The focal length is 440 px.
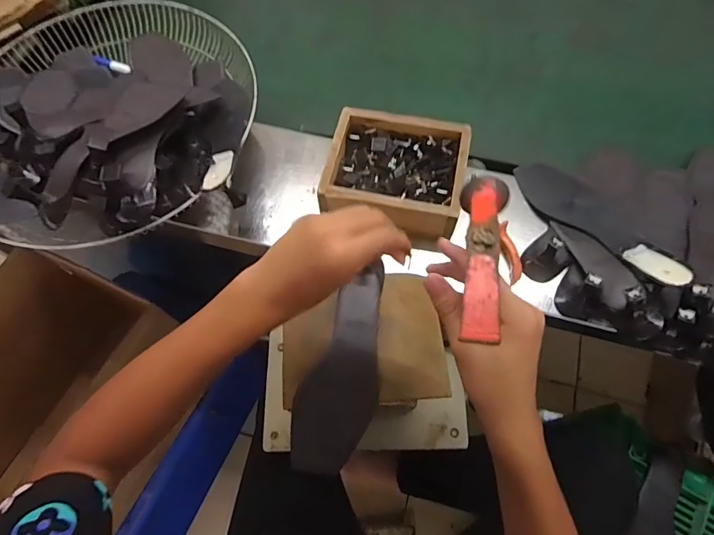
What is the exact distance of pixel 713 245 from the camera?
532 millimetres

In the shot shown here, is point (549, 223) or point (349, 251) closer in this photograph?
point (349, 251)

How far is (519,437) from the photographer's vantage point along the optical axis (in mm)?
328

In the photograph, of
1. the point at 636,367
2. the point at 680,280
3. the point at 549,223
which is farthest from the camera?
the point at 636,367

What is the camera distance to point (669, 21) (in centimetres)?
87.2

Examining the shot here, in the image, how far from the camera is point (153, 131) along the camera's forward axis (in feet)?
1.77

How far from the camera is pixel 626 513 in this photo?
629 mm

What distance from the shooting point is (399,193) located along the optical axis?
22.98 inches

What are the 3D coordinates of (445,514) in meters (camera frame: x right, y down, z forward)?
(0.234, 0.649, 1.164)

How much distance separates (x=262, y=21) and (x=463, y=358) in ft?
2.44

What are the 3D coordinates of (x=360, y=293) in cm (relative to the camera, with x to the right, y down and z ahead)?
(0.5, 3.0, 52.0)

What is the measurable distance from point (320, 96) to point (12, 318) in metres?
0.69

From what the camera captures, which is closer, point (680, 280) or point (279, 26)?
point (680, 280)

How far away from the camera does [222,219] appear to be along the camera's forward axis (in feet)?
2.02

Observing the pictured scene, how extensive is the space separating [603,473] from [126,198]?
0.79 m

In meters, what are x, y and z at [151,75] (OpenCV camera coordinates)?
(-0.316, -0.295, 0.681)

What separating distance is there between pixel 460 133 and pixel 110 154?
43.4cm

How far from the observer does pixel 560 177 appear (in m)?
0.61

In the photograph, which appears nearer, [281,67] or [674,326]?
[674,326]

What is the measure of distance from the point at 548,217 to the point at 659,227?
0.432ft

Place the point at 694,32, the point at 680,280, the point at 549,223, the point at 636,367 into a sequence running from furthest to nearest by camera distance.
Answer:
1. the point at 636,367
2. the point at 694,32
3. the point at 549,223
4. the point at 680,280

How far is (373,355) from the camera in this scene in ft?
1.63

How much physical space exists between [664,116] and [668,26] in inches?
11.05
